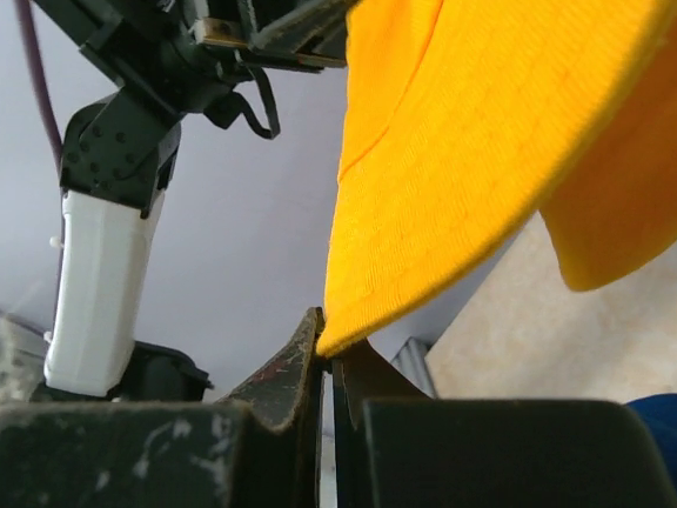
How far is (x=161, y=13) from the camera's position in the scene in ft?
0.863

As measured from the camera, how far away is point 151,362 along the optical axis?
434 mm

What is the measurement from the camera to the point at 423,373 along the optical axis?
734mm

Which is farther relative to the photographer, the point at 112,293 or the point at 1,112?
the point at 1,112

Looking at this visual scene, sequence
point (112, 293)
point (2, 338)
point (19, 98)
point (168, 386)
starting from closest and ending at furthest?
point (112, 293)
point (168, 386)
point (19, 98)
point (2, 338)

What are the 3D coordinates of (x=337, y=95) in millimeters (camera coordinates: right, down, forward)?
(-1, -210, 609)

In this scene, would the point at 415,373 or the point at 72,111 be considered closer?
the point at 72,111

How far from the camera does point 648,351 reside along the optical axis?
417mm

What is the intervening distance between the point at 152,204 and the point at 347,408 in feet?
0.946

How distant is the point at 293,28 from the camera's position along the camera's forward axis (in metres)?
0.187

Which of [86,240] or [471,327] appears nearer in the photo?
[86,240]

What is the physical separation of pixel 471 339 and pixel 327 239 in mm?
260

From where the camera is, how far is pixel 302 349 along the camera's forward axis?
105 mm

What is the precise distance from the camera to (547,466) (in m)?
0.031

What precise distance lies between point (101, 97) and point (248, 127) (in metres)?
0.183

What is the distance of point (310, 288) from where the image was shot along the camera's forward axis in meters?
0.750

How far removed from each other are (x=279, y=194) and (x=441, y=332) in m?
0.370

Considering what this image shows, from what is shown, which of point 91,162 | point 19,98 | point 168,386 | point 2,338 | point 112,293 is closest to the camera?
point 91,162

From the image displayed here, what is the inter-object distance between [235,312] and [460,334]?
14.13 inches

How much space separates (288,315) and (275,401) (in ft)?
2.310

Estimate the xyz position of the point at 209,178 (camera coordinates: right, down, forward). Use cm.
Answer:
(-18.0, -10.6, 64.6)

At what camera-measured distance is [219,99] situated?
11.70 inches

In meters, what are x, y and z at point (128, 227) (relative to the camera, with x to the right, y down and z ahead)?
(-0.145, -0.018, 0.320)
